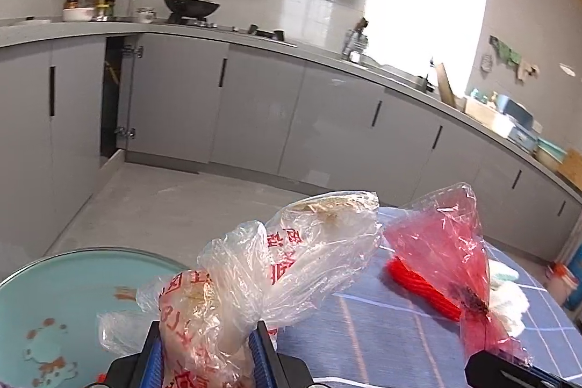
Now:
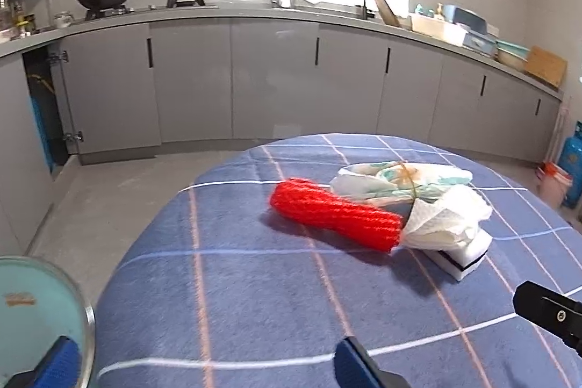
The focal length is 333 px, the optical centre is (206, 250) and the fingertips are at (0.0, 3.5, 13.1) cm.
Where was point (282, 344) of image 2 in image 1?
[403, 378]
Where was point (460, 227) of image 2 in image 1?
[513, 314]
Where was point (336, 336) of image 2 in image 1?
[433, 378]
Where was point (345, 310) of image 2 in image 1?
[435, 360]
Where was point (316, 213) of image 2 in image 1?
[421, 282]
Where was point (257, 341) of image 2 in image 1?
[390, 373]
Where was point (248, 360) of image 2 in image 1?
[388, 386]
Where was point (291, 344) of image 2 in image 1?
[408, 379]
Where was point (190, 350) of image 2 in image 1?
[355, 374]
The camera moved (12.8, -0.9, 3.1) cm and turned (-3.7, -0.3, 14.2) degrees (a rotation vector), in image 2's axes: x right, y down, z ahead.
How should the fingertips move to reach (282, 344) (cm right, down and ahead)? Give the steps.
Match in image 1: (403, 378)
Lens distortion: too large to triangulate
Depth by eye ≈ 18.1 cm
Right of the camera ≈ 4.3 cm
Down from the camera ≈ 5.4 cm
From the fingertips = (right, down, depth) − fingertips = (4.3, 5.4, 18.1) − (0.0, 3.5, 13.1) = (4.3, 1.9, 5.0) cm
Between the fingers? no
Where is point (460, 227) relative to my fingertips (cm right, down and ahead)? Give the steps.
Match in image 1: (513, 314)
Lens distortion: too large to triangulate
Depth by eye ≈ 18.8 cm
Right of the camera ≈ 18.3 cm
Down from the camera ≈ -1.7 cm
From the fingertips = (right, down, depth) − fingertips = (18.3, -1.7, 18.8) − (0.0, 3.5, 13.1) = (18.3, -5.2, 5.7) cm
Between the fingers? no
